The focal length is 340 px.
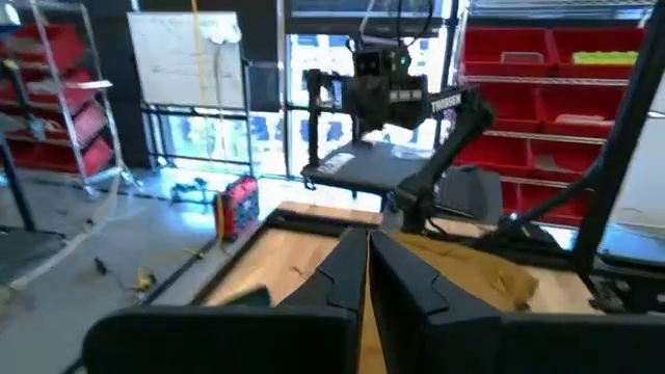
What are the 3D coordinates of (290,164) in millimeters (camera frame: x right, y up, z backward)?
(-479, 273, -3585)

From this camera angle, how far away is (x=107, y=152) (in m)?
3.657

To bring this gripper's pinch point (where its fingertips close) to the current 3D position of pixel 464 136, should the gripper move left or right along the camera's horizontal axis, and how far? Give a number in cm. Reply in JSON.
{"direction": "right", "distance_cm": 28.1}

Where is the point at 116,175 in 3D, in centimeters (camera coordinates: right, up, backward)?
(-243.7, 17.1, -371.7)

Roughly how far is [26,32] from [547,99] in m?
4.433

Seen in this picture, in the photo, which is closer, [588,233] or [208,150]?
[588,233]

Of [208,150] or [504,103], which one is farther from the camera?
[208,150]

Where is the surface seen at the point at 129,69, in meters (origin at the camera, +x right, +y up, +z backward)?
(-2.130, 1.254, -3.440)

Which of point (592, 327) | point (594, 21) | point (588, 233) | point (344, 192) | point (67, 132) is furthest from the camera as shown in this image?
point (67, 132)

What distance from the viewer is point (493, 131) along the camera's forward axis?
2.405 m

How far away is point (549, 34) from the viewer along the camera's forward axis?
2.294 metres

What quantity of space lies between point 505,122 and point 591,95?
0.584m

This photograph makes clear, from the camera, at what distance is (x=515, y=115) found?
2.385 m

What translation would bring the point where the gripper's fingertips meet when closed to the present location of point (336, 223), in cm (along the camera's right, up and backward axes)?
(-0.8, -6.9, -77.2)

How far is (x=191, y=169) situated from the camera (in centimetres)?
380.6

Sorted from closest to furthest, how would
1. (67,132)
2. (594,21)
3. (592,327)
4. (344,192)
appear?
(592,327), (344,192), (594,21), (67,132)

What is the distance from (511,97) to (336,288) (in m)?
2.698

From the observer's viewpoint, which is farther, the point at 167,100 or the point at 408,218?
the point at 167,100

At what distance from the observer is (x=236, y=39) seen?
3.158m

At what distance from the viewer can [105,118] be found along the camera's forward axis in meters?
3.554

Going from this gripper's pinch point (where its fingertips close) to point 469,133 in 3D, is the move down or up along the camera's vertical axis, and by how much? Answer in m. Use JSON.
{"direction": "up", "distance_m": 0.147}

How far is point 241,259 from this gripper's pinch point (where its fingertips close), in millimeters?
671

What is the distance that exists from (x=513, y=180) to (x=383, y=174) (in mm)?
1407

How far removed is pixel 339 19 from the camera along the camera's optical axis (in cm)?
301.4

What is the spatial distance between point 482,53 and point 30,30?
12.904ft

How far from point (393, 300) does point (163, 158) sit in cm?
422.4

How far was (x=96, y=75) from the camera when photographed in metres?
3.394
